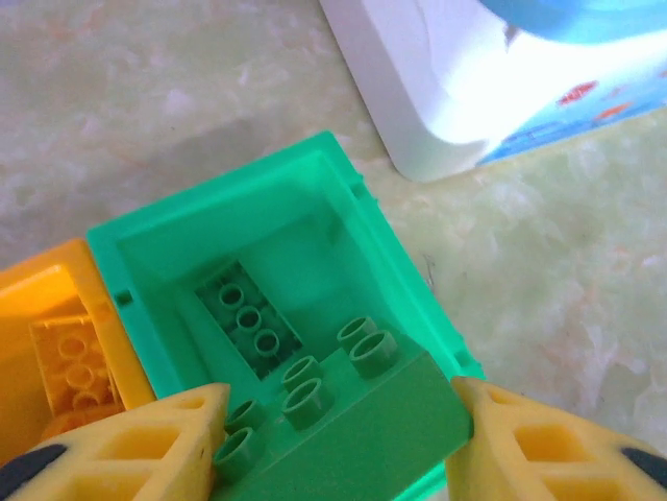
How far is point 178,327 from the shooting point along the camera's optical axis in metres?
0.21

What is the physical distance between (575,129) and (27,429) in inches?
14.85

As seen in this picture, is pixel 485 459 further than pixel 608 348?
No

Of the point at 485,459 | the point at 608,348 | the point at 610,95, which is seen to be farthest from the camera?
the point at 608,348

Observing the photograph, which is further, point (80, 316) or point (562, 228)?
point (562, 228)

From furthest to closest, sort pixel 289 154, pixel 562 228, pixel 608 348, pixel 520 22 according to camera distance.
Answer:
pixel 562 228
pixel 608 348
pixel 289 154
pixel 520 22

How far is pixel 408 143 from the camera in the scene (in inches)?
9.71

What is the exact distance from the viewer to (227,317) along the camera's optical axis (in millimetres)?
225

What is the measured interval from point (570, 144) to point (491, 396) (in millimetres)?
295

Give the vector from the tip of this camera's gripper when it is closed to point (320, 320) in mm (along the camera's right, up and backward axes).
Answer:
(-9, -13, -154)

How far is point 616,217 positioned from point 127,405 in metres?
0.33

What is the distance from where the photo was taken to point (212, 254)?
0.762 feet

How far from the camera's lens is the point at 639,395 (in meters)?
0.26

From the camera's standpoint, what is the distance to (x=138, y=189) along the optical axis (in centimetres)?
26.2

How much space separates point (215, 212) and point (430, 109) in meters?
0.12

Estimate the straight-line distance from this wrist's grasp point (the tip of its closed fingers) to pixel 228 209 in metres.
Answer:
0.12

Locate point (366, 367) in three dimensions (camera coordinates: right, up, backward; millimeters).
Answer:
(6, -22, -75)

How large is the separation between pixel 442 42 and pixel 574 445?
0.15m

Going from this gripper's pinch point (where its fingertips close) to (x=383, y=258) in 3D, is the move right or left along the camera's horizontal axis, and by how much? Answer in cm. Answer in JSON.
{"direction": "right", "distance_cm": 2.2}

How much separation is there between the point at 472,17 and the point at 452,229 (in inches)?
6.23

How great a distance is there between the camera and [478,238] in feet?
0.92

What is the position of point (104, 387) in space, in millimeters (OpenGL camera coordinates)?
(-115, -69, -204)

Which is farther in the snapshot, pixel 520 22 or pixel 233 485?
pixel 520 22

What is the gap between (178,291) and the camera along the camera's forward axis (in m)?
0.24

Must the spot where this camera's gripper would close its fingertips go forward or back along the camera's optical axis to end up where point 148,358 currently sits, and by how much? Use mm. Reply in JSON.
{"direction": "forward", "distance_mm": 66}

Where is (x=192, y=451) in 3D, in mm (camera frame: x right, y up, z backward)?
(-22, -32, -64)

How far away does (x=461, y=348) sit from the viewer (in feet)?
0.58
